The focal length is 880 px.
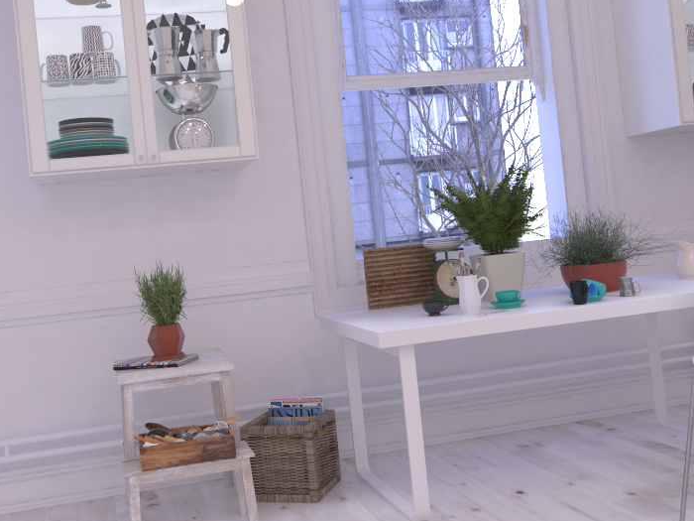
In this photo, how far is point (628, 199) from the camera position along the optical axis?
4.11 metres

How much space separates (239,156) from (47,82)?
0.73 m

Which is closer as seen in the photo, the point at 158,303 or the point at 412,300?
the point at 158,303

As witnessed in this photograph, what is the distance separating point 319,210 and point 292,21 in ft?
2.65

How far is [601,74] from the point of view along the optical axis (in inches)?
160

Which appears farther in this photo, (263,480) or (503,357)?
(503,357)

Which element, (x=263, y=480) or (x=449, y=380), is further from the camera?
(x=449, y=380)

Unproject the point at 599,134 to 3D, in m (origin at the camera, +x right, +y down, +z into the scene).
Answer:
(1.15, -0.58, 4.06)

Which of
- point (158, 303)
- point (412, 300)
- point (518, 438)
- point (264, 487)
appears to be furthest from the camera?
point (518, 438)

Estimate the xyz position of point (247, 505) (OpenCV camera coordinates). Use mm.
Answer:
(-322, 786, 2855)

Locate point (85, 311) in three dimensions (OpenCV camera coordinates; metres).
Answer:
(-1.03, 0.20, 3.43)

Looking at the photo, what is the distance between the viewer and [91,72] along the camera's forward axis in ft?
10.0

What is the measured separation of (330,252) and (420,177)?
3793mm

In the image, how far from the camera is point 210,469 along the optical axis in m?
2.83

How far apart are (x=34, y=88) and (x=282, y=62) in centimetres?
108

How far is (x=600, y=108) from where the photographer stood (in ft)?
13.3

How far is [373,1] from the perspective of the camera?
12.9 ft

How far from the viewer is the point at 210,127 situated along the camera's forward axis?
318 centimetres

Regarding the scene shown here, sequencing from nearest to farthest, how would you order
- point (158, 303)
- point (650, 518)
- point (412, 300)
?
point (650, 518)
point (158, 303)
point (412, 300)

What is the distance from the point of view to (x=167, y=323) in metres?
3.06

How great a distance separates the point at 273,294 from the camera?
12.0ft

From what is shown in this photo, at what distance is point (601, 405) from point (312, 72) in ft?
6.44

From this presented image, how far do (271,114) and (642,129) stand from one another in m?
1.67
